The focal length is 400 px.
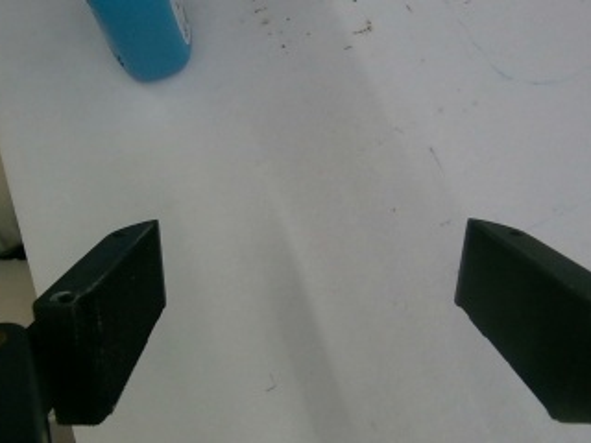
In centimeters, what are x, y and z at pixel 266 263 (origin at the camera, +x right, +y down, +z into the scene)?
(-1.6, 2.3, 21.9)

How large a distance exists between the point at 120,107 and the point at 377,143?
0.520ft

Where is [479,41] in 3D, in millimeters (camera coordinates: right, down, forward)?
(117, -115, 260)

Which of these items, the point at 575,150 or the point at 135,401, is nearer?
the point at 135,401

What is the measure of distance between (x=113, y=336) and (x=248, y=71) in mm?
213

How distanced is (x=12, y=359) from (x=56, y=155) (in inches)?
8.34

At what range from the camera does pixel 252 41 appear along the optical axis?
258mm

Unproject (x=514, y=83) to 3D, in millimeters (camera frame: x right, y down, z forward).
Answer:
(134, -85, 252)

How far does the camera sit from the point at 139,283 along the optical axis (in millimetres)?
85

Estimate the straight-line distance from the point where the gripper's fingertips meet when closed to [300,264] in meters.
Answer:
0.11

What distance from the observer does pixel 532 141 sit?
0.24 metres

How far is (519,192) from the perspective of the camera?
0.763ft

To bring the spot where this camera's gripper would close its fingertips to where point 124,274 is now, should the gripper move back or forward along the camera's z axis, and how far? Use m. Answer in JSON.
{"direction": "back", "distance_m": 0.034}

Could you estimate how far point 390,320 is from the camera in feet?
0.69

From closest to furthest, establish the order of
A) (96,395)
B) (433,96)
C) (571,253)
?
(96,395), (571,253), (433,96)

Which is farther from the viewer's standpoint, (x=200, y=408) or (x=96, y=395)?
(x=200, y=408)

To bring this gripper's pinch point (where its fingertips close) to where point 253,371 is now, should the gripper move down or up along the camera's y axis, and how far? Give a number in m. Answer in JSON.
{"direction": "down", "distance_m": 0.070}

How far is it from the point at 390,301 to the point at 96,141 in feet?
0.64

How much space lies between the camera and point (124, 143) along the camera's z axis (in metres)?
0.24

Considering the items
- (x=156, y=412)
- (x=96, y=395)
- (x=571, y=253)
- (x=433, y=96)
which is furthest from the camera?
(x=433, y=96)

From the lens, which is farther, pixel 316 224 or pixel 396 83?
pixel 396 83

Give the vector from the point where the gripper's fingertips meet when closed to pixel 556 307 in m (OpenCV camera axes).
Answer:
(0.045, 0.009, -0.037)

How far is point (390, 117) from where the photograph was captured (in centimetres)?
24.4

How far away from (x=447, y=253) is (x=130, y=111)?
8.05 inches

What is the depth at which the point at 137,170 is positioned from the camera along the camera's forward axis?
9.12 inches

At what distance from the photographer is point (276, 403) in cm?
19.9

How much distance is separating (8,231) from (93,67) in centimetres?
22.2
